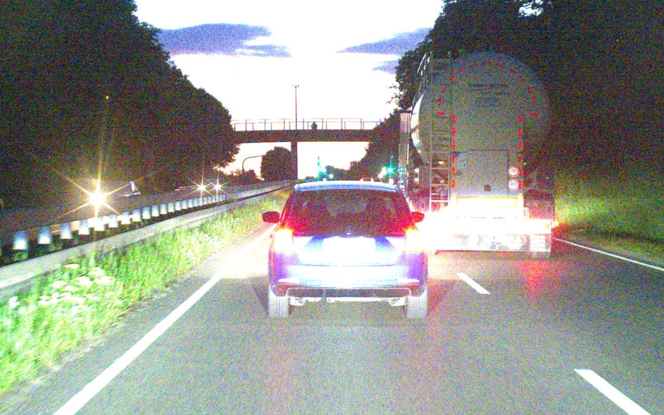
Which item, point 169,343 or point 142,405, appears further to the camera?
point 169,343

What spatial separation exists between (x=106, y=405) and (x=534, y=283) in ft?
40.9

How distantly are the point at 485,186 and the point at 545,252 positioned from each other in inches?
62.4

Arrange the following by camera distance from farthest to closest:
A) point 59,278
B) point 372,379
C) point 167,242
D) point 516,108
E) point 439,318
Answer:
point 516,108, point 167,242, point 439,318, point 59,278, point 372,379

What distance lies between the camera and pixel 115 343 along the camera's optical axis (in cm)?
1397

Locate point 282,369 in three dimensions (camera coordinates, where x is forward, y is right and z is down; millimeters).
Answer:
(12290, -389, 1269)

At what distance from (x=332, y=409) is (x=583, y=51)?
170 ft

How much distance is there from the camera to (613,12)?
2395 inches

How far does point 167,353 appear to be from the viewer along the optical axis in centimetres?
1329

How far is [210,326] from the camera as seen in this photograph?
15.5 metres

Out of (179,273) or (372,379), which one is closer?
(372,379)

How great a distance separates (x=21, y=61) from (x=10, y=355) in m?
59.7

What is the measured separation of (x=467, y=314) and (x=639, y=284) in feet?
18.4

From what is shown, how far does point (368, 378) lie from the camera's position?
38.7 feet

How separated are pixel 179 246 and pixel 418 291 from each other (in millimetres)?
7740

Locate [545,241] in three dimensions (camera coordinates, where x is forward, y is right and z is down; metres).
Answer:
(27.57, 3.79, 0.61)

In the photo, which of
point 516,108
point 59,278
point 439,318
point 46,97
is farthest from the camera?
point 46,97

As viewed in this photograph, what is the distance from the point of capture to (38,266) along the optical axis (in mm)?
13871

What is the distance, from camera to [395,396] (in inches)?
427

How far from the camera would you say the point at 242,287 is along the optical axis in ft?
67.3

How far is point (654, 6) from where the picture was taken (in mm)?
62868

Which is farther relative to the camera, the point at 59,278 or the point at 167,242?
the point at 167,242

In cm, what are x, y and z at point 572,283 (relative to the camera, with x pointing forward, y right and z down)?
(2210, 342, 107)
